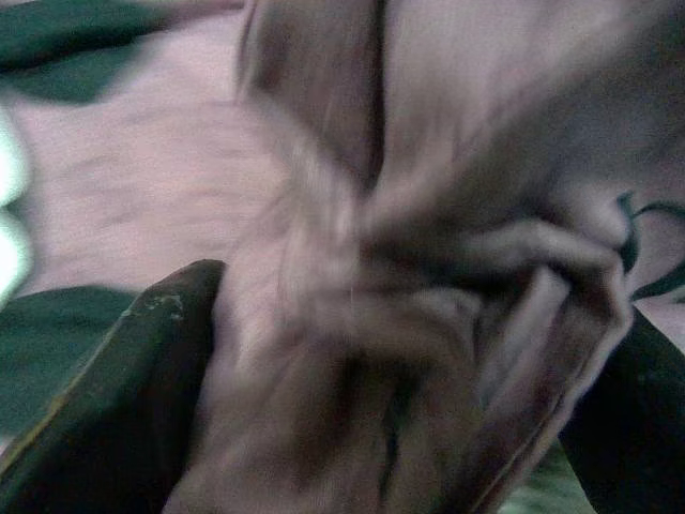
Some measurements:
**Question:** Give the depth of the spot at (x=100, y=401) relative to the camera.
[A] 9.1 cm
[B] 14.8 cm
[C] 24.3 cm
[D] 5.5 cm
**Answer:** D

**Question:** Compute the norm of the vector from the spot at (x=597, y=383) to the spot at (x=161, y=481).
[A] 4.0 cm
[B] 17.7 cm
[C] 6.5 cm
[D] 10.8 cm
**Answer:** C

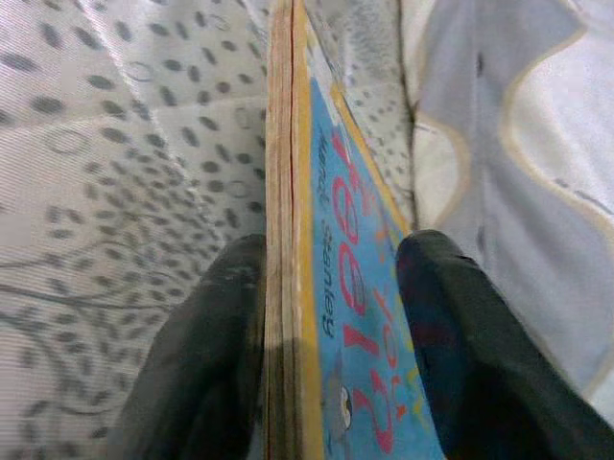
**Question:** Give the depth of the spot at (x=92, y=329) relative to the camera.
[A] 9.9 cm
[B] 16.3 cm
[C] 6.0 cm
**Answer:** A

**Question:** Compute the norm of the vector from the spot at (x=472, y=167) to the spot at (x=165, y=25).
[A] 11.5 cm
[B] 45.0 cm
[C] 89.0 cm
[D] 22.8 cm
**Answer:** D

